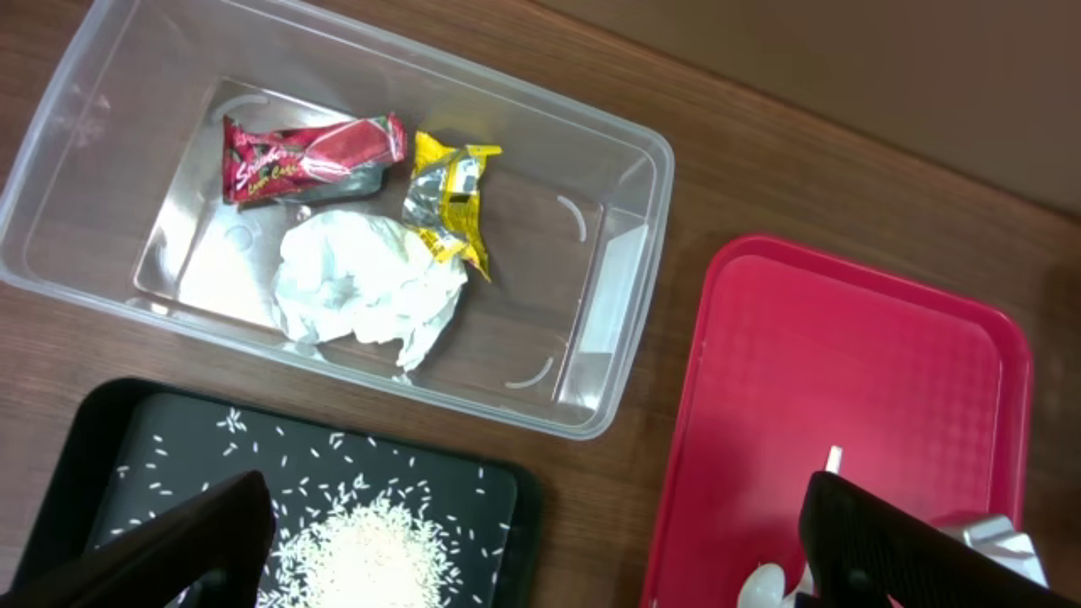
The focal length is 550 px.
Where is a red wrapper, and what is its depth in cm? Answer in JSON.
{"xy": [279, 162], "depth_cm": 34.8}
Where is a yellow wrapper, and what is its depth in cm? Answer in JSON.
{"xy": [441, 213], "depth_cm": 35.0}
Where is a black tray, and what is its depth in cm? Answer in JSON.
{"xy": [141, 416], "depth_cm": 34.1}
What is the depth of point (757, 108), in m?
0.46
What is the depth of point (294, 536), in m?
0.35
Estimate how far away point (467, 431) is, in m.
0.38
